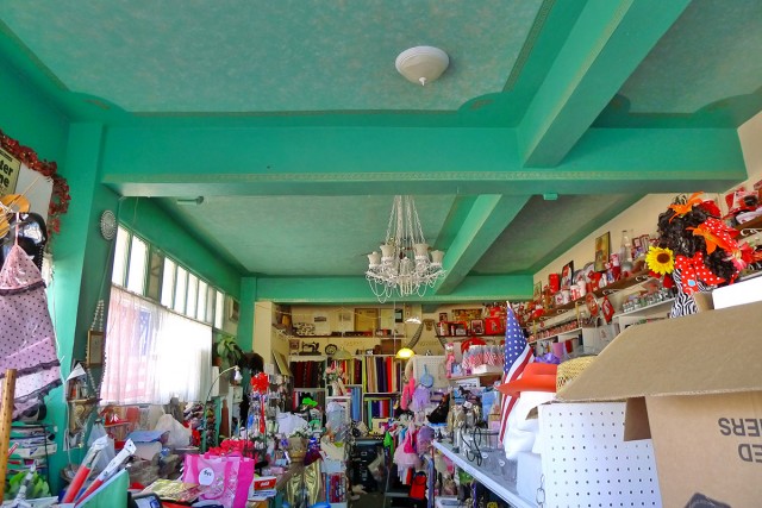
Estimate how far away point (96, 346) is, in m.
3.728
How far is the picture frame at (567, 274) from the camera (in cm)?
720.7
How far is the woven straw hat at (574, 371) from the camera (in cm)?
164.9
